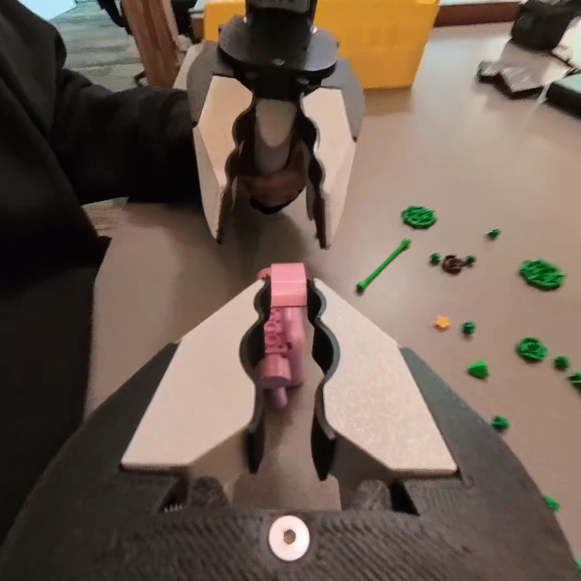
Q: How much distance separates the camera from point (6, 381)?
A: roughly 6.6 in
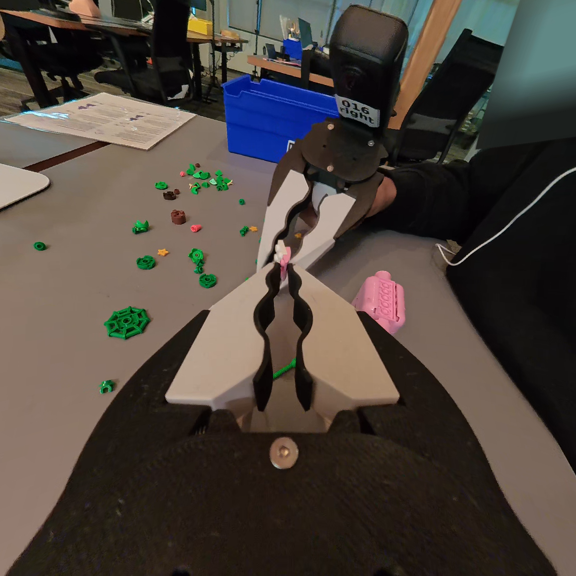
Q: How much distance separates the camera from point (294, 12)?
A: roughly 193.2 in
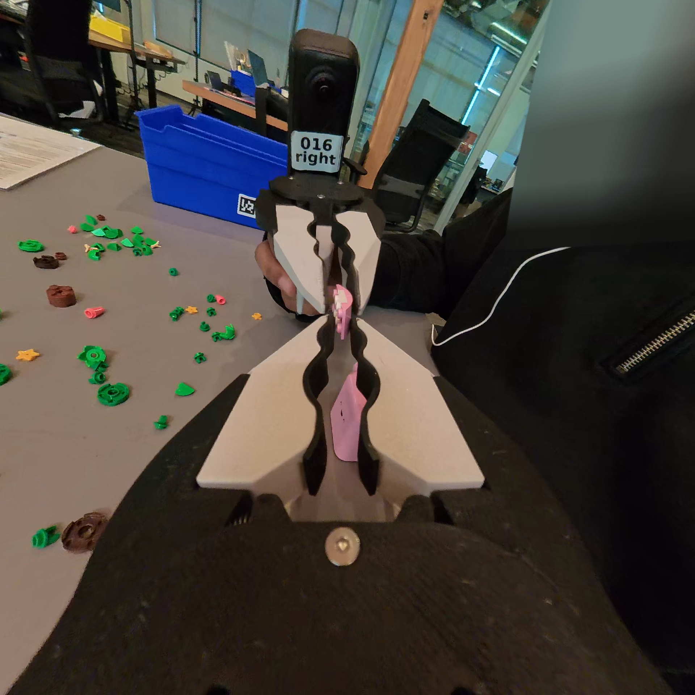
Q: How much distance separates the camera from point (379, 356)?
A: roughly 4.1 in
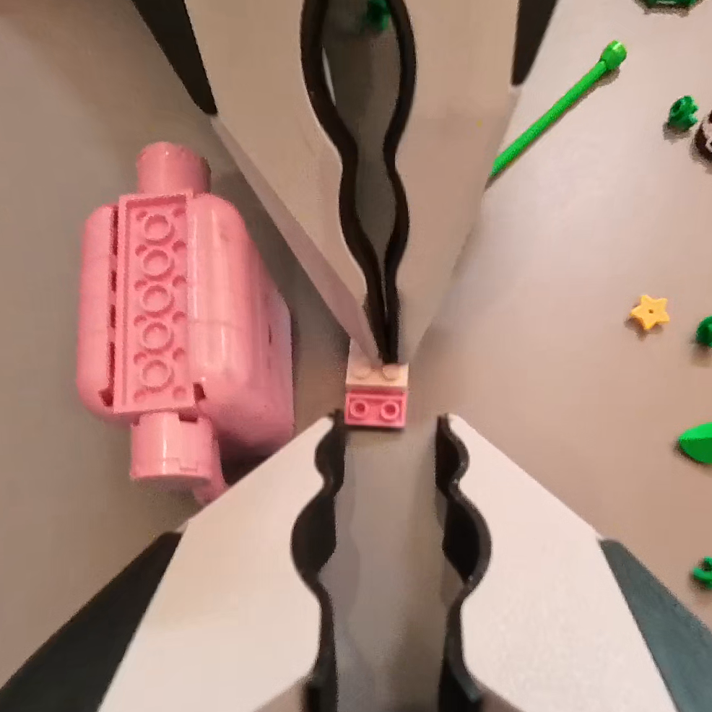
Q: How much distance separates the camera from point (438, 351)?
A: roughly 6.4 in
